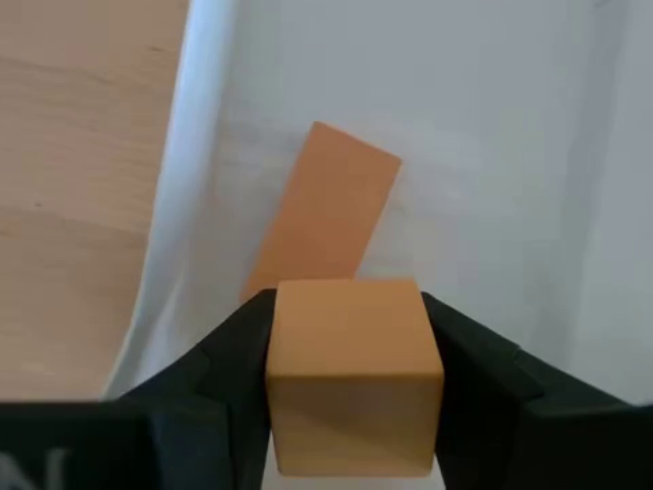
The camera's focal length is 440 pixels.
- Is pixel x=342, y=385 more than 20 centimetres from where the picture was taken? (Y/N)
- N.
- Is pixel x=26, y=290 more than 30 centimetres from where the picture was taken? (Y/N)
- N.
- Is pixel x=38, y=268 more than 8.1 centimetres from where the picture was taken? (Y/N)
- Y.
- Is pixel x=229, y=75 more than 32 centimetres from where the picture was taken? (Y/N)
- N.
